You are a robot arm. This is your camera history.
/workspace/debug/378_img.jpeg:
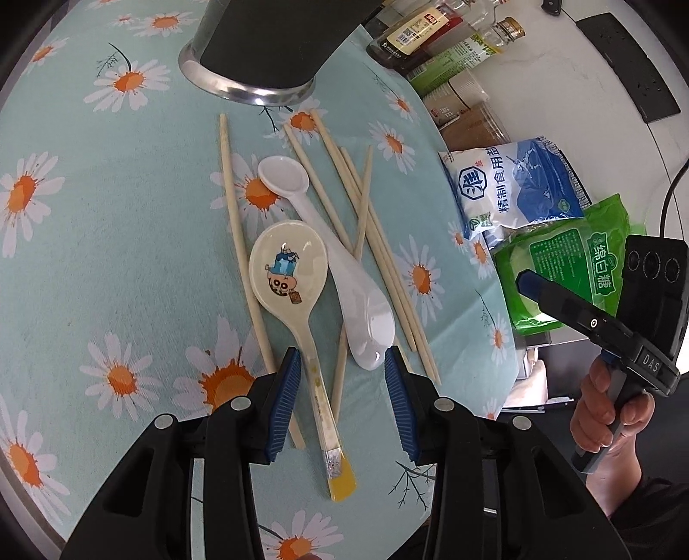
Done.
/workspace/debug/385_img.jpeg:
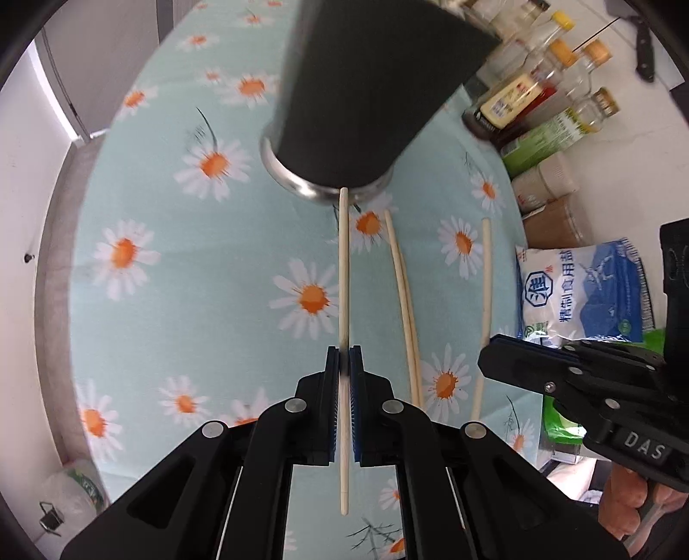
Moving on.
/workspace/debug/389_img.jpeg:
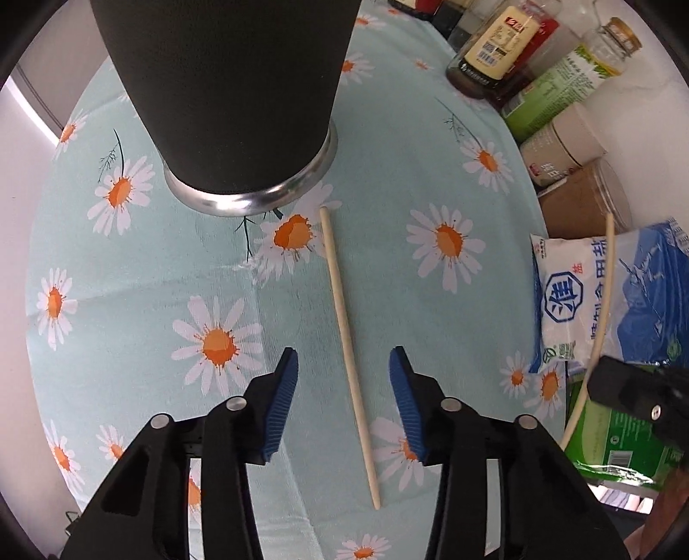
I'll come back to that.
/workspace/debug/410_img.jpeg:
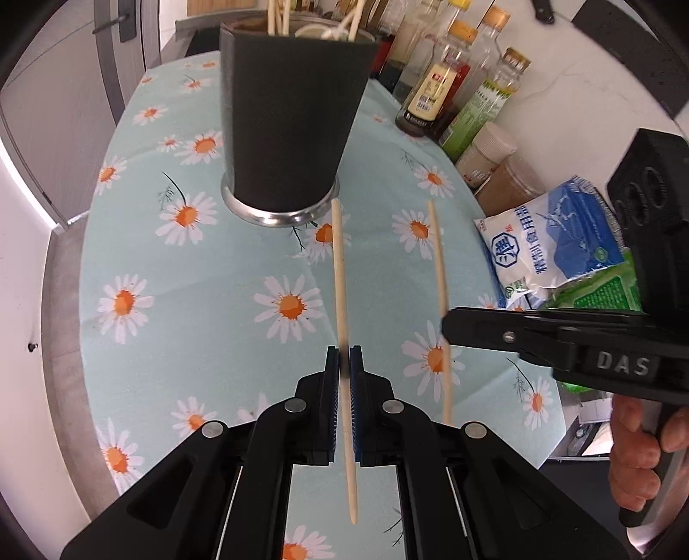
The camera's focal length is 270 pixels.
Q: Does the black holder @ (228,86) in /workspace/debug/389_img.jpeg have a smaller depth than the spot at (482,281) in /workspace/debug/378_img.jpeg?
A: yes
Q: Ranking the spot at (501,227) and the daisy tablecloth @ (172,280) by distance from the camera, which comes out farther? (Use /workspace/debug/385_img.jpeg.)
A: spot at (501,227)
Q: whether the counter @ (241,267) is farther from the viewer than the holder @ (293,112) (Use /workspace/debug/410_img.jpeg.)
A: yes
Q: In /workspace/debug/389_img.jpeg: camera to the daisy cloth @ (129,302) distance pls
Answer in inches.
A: 4.7
